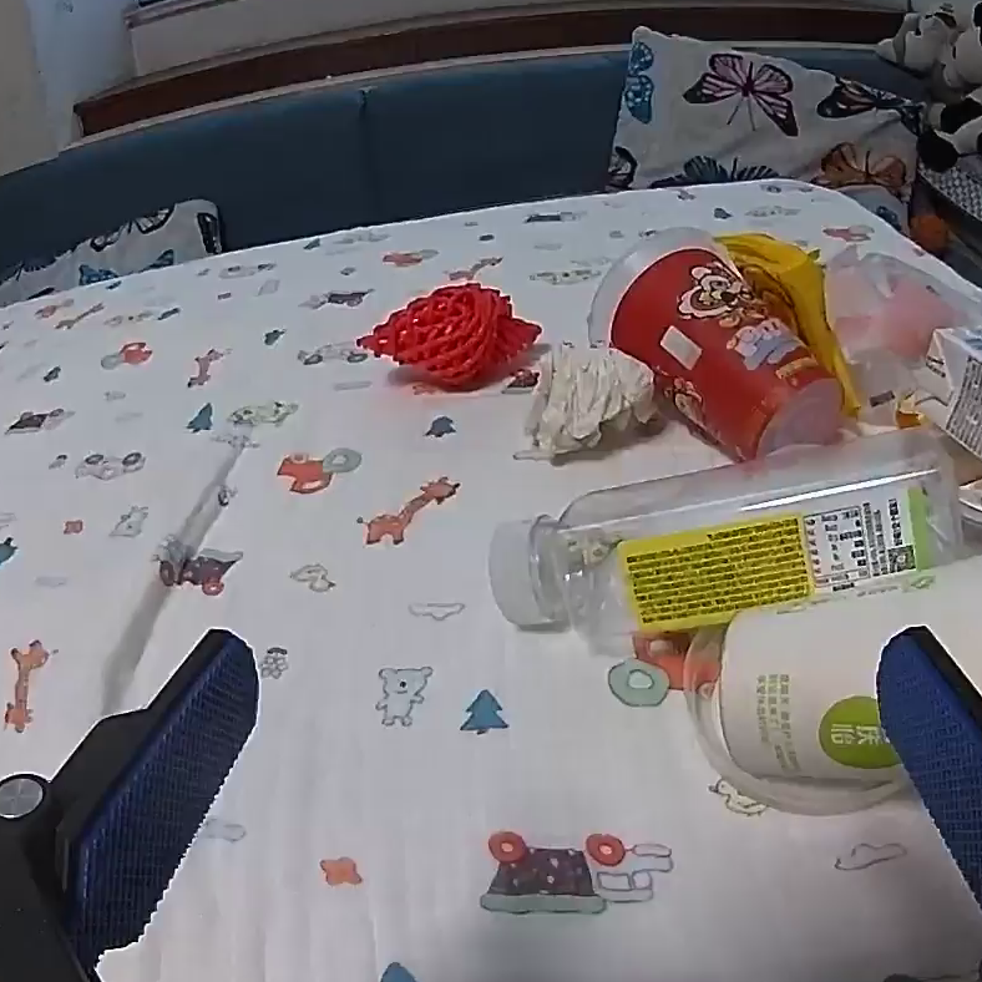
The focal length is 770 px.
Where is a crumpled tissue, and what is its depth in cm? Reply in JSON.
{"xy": [590, 394], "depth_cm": 35.2}
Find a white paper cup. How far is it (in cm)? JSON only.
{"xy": [823, 694], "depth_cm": 18.6}
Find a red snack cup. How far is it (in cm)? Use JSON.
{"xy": [723, 350], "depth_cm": 34.0}
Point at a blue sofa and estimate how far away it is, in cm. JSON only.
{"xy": [362, 161], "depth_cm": 135.1}
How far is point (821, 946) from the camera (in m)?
0.17
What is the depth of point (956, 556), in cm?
21.7
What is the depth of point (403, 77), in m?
1.33
